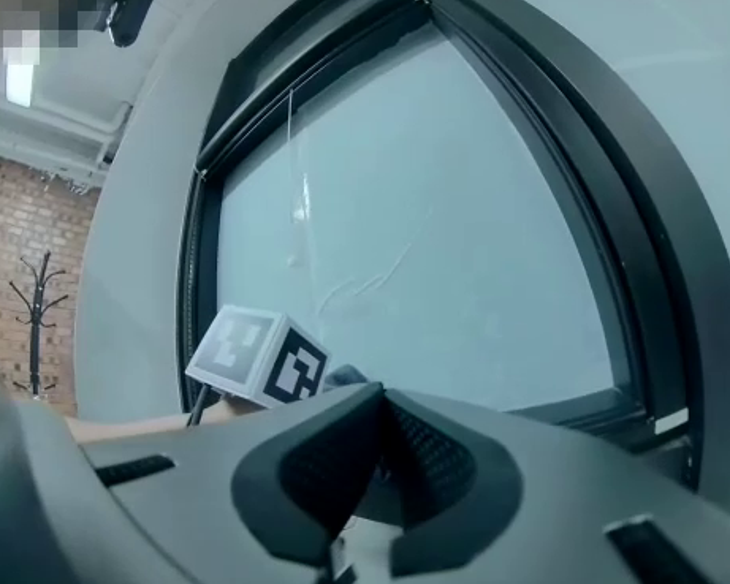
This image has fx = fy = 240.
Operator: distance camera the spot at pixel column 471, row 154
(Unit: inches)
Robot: 11.1 in
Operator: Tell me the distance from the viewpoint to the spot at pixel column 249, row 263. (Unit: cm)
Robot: 53.7 cm
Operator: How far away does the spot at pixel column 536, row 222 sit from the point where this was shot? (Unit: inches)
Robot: 9.3 in
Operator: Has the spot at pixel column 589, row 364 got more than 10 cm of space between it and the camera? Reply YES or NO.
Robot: YES
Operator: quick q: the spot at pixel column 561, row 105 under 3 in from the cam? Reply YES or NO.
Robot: NO
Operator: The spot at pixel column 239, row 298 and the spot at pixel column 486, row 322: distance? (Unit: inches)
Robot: 20.8 in
